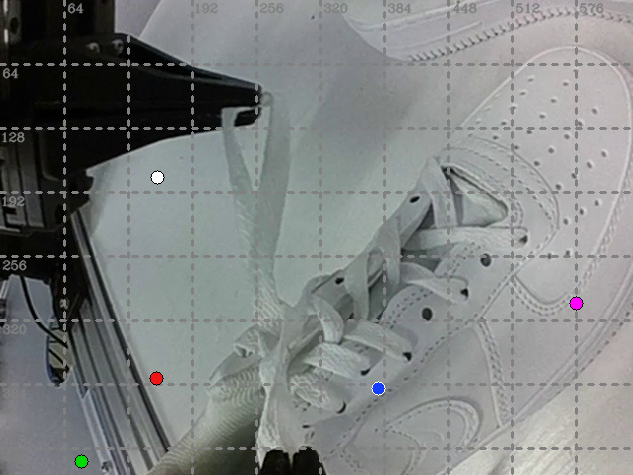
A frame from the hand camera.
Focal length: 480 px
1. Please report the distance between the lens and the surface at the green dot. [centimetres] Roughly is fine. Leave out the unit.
42
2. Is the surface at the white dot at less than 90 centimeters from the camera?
Yes
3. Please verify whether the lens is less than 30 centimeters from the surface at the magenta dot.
Yes
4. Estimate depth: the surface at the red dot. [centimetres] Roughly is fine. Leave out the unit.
37
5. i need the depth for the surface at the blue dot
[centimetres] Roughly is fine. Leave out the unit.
14
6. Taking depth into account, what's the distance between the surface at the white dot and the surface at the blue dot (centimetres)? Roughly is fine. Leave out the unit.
37
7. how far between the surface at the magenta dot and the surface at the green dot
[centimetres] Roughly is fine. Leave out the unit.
48
